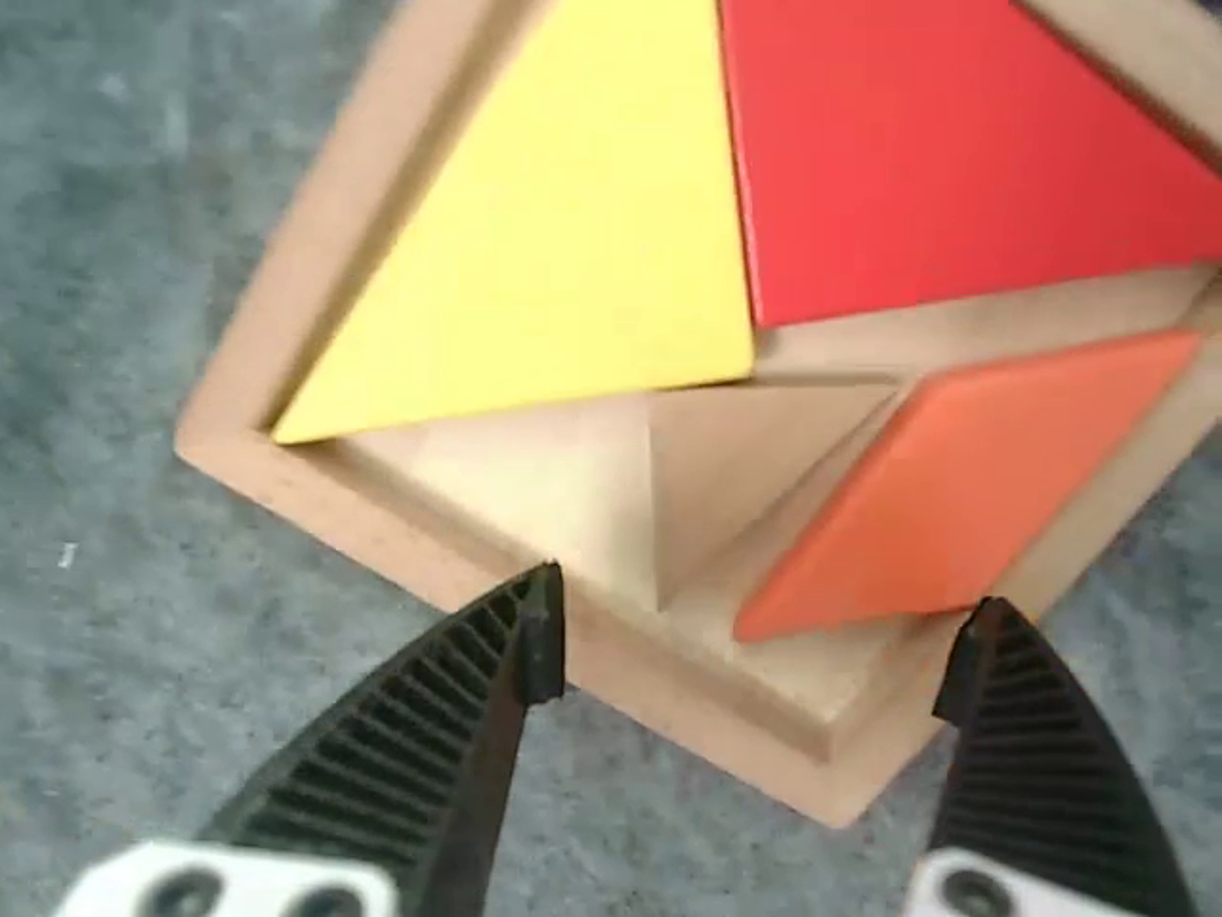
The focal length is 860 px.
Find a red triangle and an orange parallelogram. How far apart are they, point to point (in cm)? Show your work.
Red triangle: pixel (936, 155), depth ≈ 10.9 cm
Orange parallelogram: pixel (955, 480), depth ≈ 12.2 cm
Offset across the image ≈ 4.2 cm
Depth offset = 12.2 - 10.9 = 1.3 cm
Distance = √(offset across the image² + depth offset²) = √(4.2² + 1.3²) = 4.4 cm
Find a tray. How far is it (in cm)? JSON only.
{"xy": [289, 484], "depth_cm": 12.4}
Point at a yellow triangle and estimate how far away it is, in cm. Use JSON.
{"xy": [575, 251], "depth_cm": 11.5}
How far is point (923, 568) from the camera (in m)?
0.127
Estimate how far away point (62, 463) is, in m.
0.133
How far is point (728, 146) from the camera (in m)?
0.111
